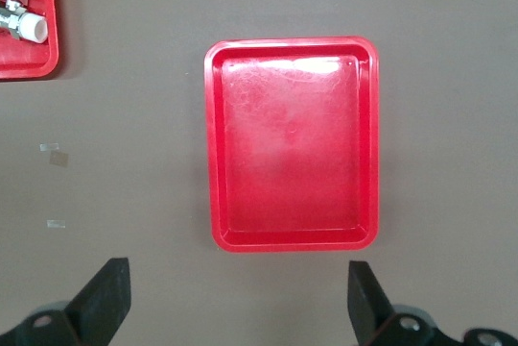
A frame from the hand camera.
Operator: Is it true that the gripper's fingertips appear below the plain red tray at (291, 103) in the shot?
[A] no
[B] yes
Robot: B
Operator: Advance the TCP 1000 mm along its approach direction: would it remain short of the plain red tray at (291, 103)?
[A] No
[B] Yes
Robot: A
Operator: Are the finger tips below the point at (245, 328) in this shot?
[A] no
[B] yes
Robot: A
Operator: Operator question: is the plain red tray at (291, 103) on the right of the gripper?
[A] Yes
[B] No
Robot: A
